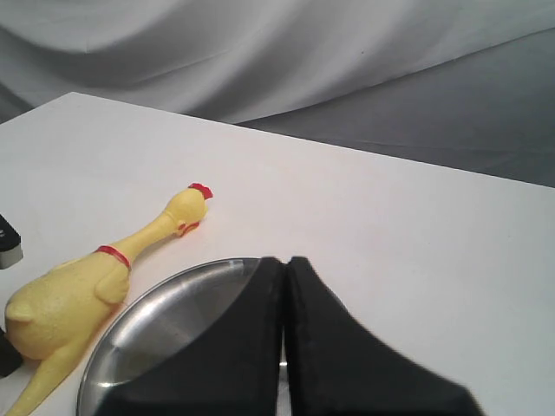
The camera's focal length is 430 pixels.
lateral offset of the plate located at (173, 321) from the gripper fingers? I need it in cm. left by 11.0
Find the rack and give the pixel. No rack in view.
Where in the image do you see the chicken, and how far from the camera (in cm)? (61, 303), 41.0 centimetres
